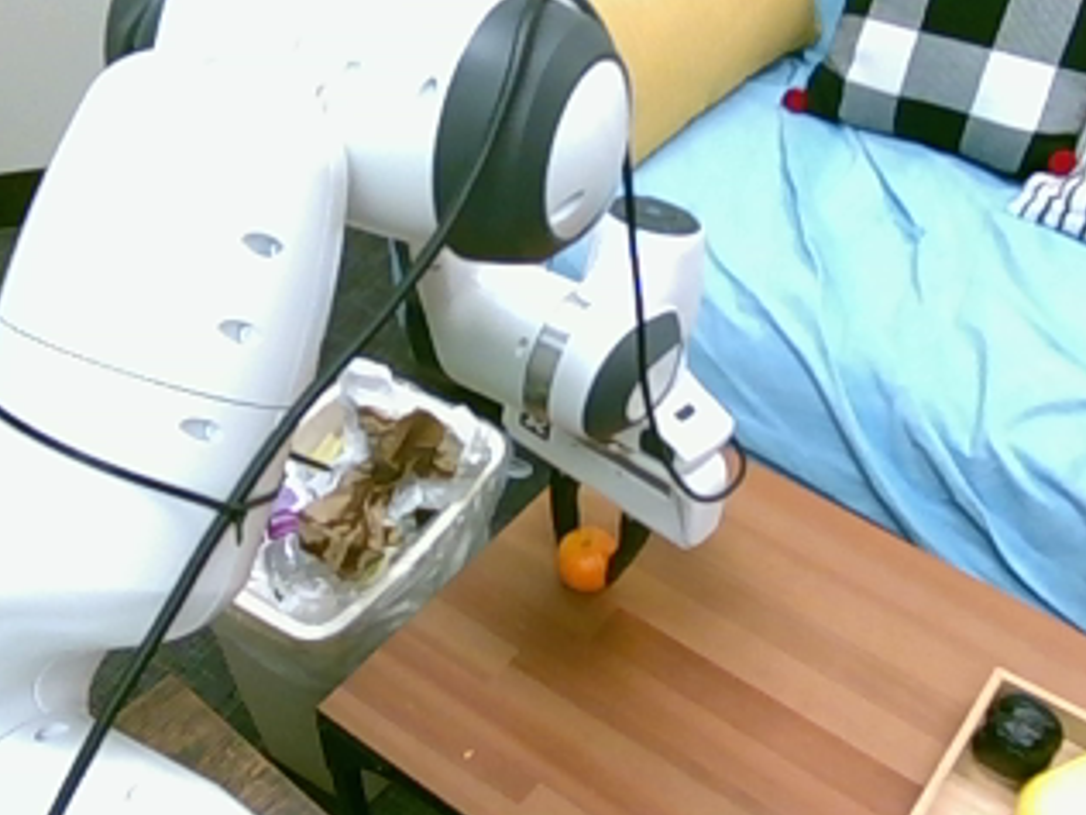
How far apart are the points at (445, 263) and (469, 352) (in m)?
0.094
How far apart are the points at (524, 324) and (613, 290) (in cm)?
6.4
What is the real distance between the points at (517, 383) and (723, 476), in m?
0.209
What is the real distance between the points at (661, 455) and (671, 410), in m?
0.035
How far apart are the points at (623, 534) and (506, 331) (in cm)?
26.7
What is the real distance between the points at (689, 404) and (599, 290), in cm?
15.4
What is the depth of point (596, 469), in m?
1.089
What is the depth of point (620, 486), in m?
1.079
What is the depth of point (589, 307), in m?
0.903
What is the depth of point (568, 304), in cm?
90.6
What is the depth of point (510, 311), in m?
0.909
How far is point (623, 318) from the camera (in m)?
0.898
